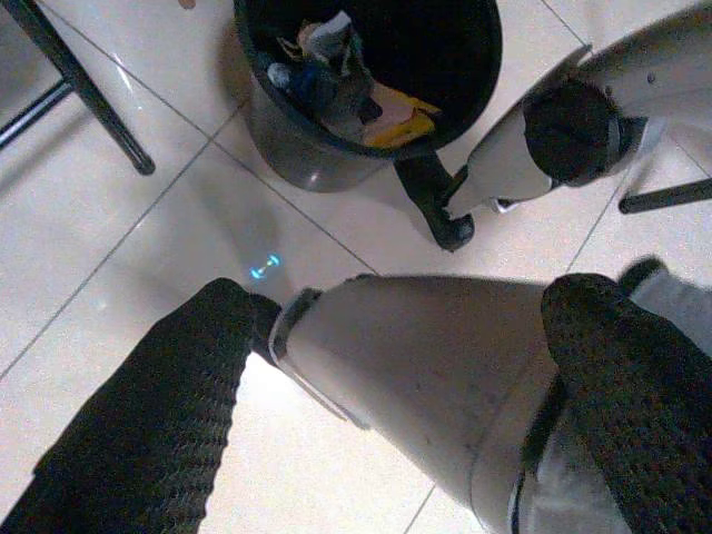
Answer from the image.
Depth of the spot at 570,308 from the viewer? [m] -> 0.092 metres
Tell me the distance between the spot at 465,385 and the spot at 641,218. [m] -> 0.830 metres
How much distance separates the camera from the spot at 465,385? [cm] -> 13.0 centimetres
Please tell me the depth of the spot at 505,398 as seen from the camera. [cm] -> 11.8 centimetres
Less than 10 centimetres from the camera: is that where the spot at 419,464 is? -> no
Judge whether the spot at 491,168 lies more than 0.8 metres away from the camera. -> no
